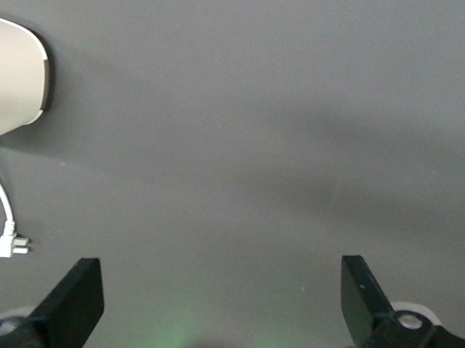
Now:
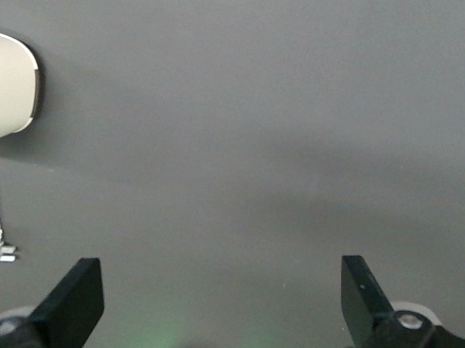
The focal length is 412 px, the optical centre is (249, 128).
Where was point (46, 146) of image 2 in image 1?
[56, 139]
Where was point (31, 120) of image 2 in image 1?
[41, 112]
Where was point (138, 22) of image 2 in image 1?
[152, 10]
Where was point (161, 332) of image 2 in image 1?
[175, 328]
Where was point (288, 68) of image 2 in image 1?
[314, 62]
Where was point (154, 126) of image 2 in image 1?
[169, 121]
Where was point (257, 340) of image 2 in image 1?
[273, 340]
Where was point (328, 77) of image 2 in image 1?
[358, 73]
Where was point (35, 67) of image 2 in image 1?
[44, 57]
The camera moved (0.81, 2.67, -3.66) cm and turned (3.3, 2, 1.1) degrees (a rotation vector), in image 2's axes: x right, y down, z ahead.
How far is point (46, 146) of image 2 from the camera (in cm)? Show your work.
In image 1: (56, 139)
Lens distortion: small
Without the rotation = (56, 139) rotated by (-3.3, -2, -1.1) degrees = (38, 167)
Disparity in y = 167 - 146 = 21 px
Pixels from centre = 167 - 128 = 39 px
Depth = (focal length · move down - pixels from centre · move ahead) / disparity = (412 · 2.67 - 39 · (-3.66)) / 21 = (1100.04 - (-142.74)) / 21 = 1242.78 / 21 = 59.2 cm
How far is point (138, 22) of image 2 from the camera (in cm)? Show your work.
In image 1: (152, 10)
Lens distortion: small
Without the rotation = (152, 10) rotated by (-3.3, -2, -1.1) degrees = (136, 36)
Disparity in y = 36 - 22 = 14 px
Pixels from centre = 36 - 128 = -92 px
Depth = (focal length · move down - pixels from centre · move ahead) / disparity = (412 · 2.67 - (-92) · (-3.66)) / 14 = (1100.04 - 336.72) / 14 = 763.32 / 14 = 54.5 cm
